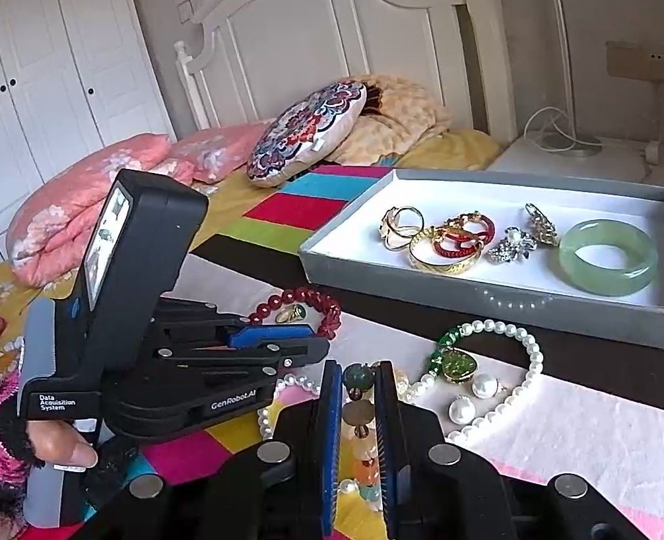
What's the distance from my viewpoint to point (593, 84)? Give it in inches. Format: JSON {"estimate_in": 30.8}
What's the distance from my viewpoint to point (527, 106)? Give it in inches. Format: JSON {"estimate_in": 36.9}
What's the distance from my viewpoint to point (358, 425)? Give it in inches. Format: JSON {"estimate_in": 4.6}
